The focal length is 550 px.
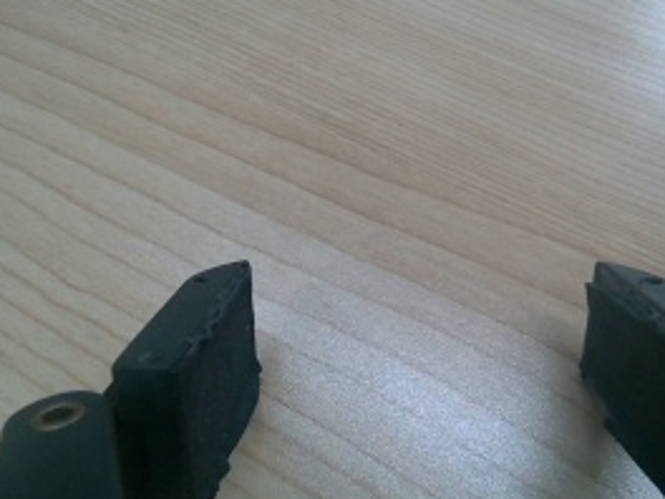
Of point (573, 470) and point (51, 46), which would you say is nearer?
point (573, 470)

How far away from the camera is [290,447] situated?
0.099m

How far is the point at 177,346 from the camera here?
0.068 meters

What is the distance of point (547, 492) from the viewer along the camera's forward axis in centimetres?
9.1

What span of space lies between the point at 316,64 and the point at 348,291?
71mm

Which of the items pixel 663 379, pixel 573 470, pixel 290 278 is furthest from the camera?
pixel 290 278

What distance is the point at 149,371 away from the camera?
0.063 metres

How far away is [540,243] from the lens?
0.118m

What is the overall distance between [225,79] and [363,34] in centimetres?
4.2

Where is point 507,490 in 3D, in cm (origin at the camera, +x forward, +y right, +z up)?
(9.2, 3.1, -4.2)

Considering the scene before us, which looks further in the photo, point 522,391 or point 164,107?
point 164,107

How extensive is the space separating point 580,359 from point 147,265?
9.3 centimetres

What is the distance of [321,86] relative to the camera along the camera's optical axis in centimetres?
14.9

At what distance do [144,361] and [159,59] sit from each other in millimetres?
117

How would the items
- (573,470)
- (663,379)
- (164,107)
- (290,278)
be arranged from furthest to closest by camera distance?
(164,107) > (290,278) > (573,470) > (663,379)

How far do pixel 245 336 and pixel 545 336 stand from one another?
6.0 centimetres

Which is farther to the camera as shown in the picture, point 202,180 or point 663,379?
point 202,180

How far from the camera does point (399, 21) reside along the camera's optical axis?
0.529 ft

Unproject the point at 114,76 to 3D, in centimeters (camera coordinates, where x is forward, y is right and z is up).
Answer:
(15.6, -5.9, 4.7)

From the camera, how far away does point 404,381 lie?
0.342 feet

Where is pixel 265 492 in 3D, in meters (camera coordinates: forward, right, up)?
(0.096, -0.012, -0.043)

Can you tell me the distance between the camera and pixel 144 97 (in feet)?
0.495
